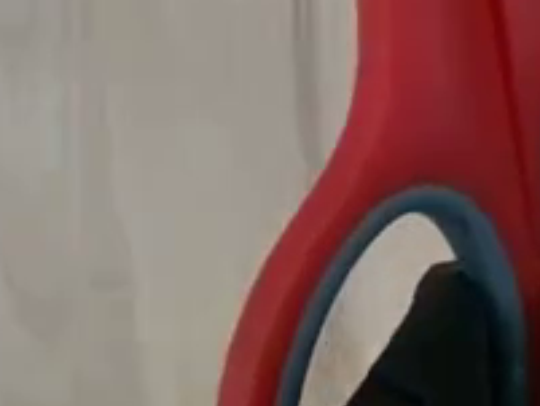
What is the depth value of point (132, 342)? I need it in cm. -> ~24.2 cm
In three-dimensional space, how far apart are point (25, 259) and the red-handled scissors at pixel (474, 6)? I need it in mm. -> ~178 mm
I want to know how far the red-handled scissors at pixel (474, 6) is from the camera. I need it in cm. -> ~8.8 cm
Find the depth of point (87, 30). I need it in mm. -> ~209 mm
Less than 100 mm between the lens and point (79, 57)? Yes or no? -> no
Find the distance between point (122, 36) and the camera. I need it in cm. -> ~20.7 cm
